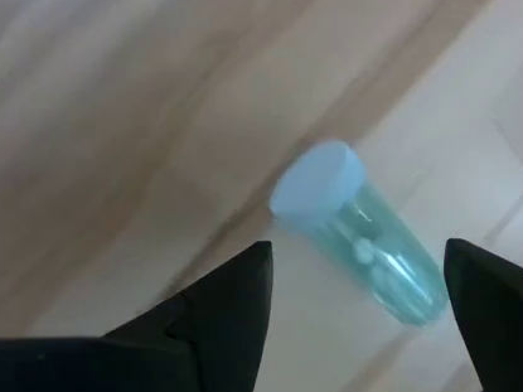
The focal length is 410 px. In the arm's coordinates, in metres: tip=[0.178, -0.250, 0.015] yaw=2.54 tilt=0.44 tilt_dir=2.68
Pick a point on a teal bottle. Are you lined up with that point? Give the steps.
Teal bottle: pixel (358, 250)
Where the gripper would land: (338, 241)
Offset right in the picture ≈ 0.006 m
Offset up in the picture ≈ -0.004 m
Picture right, in the arm's axes = (cos(yaw), sin(yaw)) = (cos(2.54), sin(2.54)) = (-0.824, 0.566)
Picture up, in the arm's axes = (-sin(yaw), cos(yaw)) = (-0.566, -0.824)
Move = offset right · picture right + offset up · picture up = 0.006 · (-0.824, 0.566) + (-0.004) · (-0.566, -0.824) = (-0.003, 0.007) m
Goal = tip + move = (0.178, -0.250) + (-0.003, 0.007) = (0.175, -0.243) m
Length of the move = √((-0.003)² + 0.007²) = 0.008 m
Lined up (within 0.02 m)? 0.008 < 0.02, so yes
